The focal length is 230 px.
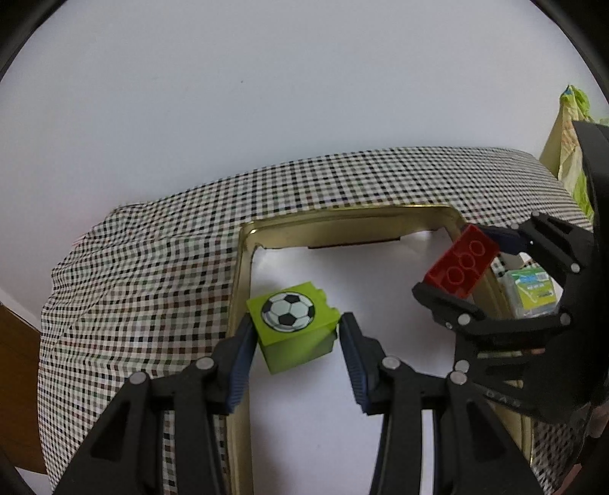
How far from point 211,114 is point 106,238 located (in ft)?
0.794

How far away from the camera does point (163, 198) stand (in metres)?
0.311

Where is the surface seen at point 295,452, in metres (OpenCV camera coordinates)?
(-0.002, 0.131, 0.116)

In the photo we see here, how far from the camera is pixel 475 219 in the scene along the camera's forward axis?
214mm

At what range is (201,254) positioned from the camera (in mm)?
231

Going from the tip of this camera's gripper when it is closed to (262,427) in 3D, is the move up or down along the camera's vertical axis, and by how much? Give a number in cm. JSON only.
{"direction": "down", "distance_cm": 8.1}

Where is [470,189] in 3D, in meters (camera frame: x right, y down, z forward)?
(0.236, -0.094, 0.245)

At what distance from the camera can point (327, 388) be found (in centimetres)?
14.1

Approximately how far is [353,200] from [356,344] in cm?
19.6

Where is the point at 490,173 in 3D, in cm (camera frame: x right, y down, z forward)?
(31.3, -13.6, 26.4)

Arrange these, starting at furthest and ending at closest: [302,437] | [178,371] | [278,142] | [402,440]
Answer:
1. [278,142]
2. [178,371]
3. [302,437]
4. [402,440]

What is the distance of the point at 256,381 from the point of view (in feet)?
0.487

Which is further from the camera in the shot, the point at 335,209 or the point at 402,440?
the point at 335,209

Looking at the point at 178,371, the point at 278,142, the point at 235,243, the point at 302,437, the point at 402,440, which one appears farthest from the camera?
the point at 278,142

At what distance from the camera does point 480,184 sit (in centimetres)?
24.9

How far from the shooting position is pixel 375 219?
0.610ft

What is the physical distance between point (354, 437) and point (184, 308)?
17.7 centimetres

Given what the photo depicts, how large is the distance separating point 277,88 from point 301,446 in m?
0.361

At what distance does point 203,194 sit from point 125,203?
0.172 metres

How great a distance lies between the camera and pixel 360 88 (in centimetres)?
24.5

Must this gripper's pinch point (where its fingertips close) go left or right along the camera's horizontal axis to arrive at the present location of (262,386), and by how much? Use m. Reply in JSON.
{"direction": "left", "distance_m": 0.025}

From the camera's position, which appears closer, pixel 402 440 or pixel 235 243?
pixel 402 440

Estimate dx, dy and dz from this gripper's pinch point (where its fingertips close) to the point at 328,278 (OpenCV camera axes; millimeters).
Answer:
(25, -18, 60)

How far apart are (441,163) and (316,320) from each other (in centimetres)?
32.4

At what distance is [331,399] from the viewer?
136 millimetres

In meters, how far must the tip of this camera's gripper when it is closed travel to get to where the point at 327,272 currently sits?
0.072

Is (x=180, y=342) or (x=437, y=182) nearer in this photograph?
(x=180, y=342)
